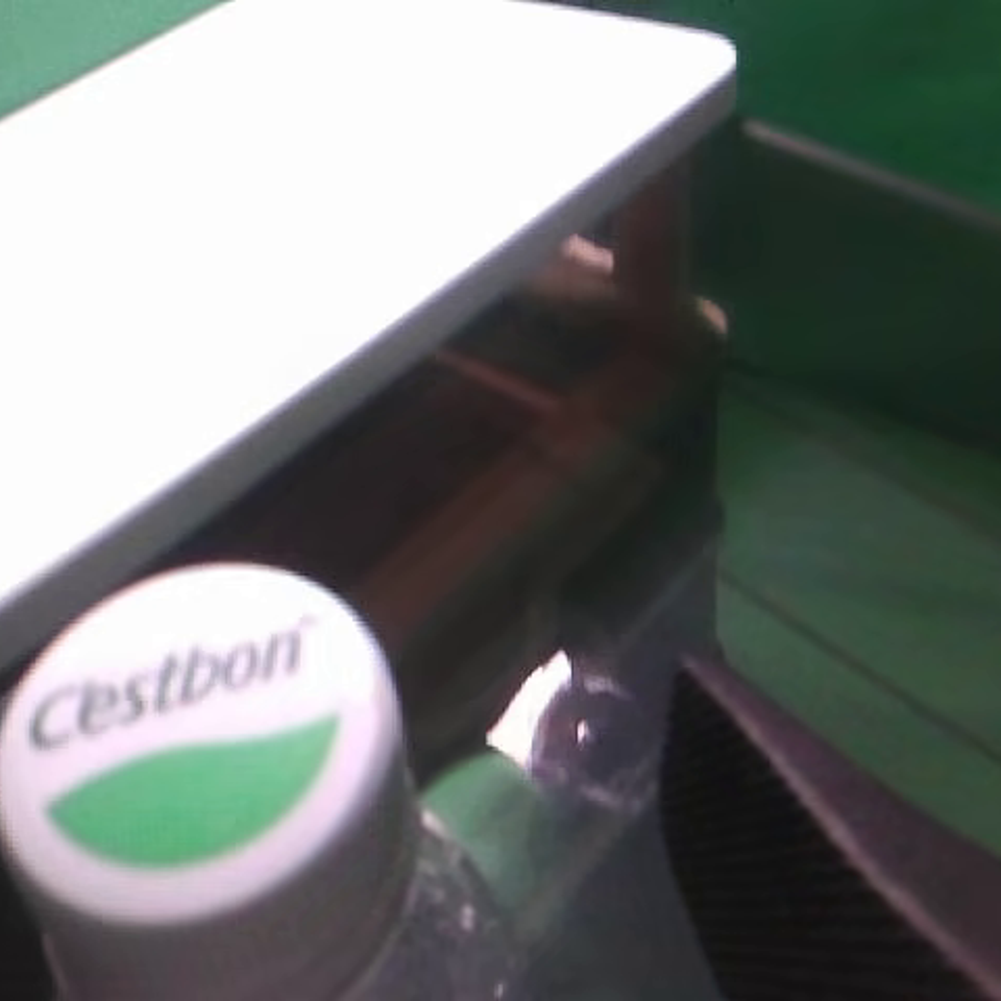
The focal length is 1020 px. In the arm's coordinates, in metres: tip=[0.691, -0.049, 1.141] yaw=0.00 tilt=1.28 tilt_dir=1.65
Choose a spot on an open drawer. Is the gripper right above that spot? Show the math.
Open drawer: pixel (536, 503)
Spot straight below the gripper: (459, 931)
Gap right in the picture ≈ 0.022 m
Gap up in the picture ≈ 0.179 m
Picture right, in the arm's axes = (cos(yaw), sin(yaw)) = (cos(0.00), sin(0.00)) = (1.000, 0.000)
Picture up, in the arm's axes = (-sin(yaw), cos(yaw)) = (0.000, 1.000)
Move = gap right × picture right + gap up × picture up = 0.022 × (1.000, 0.000) + 0.179 × (0.000, 1.000) = (0.022, 0.179) m
New position = tip + move = (0.691, -0.049) + (0.022, 0.179) = (0.713, 0.130) m
Length of the move = √(0.022² + 0.179²) = 0.180 m
Lined up (within 0.02 m)? 0.180 ≥ 0.02, so no
